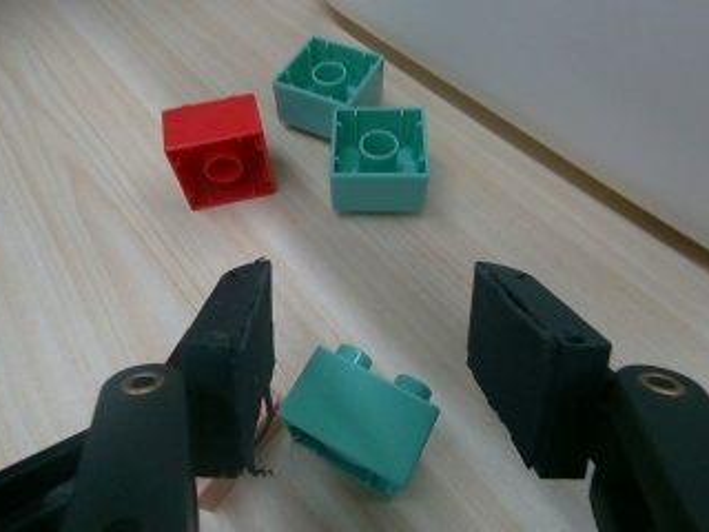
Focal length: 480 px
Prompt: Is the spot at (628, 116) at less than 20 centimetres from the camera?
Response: Yes.

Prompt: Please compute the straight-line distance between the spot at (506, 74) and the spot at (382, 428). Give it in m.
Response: 0.128 metres.

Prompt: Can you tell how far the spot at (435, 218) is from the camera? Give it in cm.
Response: 17.2 centimetres.

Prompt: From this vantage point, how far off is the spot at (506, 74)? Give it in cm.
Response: 16.7 centimetres.

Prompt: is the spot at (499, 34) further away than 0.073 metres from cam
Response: Yes.

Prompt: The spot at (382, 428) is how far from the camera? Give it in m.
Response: 0.105 metres.

